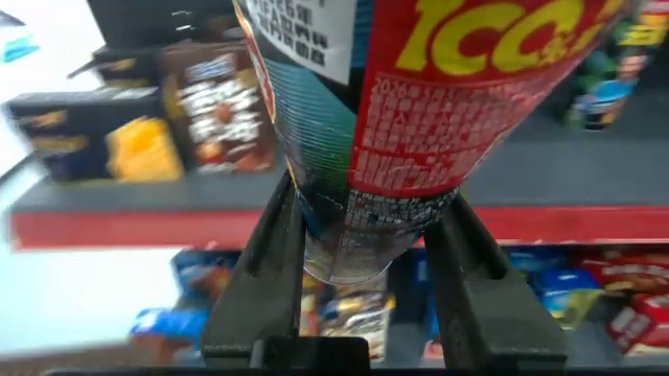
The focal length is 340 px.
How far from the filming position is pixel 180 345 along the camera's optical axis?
0.62 m

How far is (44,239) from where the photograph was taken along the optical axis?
0.36m

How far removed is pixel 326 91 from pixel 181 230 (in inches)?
14.27

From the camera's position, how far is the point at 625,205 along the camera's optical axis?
1.204 ft

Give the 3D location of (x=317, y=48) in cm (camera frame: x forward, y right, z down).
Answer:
(4.4, -0.2, -1.8)

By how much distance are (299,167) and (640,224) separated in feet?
1.48

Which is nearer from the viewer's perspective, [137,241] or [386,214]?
[386,214]

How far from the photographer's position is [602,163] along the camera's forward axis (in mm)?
427

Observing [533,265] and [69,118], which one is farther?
[533,265]

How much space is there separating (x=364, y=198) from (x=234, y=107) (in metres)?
0.32

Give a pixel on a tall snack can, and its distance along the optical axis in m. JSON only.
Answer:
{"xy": [419, 104], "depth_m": 0.047}

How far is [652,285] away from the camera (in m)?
0.68

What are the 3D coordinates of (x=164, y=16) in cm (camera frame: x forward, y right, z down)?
(51.5, -25.6, -26.6)

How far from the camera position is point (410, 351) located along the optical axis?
661 millimetres

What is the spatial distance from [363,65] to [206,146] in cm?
37.4

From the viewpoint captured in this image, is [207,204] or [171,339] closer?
[207,204]

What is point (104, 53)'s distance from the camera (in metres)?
0.47

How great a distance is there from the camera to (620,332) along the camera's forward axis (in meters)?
0.64
